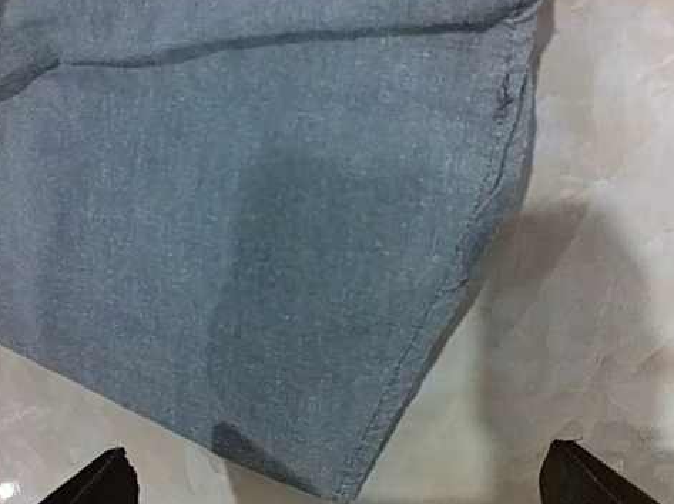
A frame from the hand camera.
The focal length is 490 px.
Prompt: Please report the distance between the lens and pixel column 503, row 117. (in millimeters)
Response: 97 mm

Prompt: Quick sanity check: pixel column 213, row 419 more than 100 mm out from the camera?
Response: yes

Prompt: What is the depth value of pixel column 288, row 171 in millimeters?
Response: 116 mm

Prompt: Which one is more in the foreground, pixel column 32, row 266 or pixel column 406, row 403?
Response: pixel column 406, row 403

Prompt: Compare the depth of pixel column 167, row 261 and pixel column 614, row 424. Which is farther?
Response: pixel column 167, row 261

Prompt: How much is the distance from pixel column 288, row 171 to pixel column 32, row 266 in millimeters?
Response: 101 mm

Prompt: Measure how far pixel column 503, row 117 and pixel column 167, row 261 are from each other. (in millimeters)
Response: 94 mm

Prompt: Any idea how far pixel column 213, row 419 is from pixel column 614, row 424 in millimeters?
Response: 109 mm

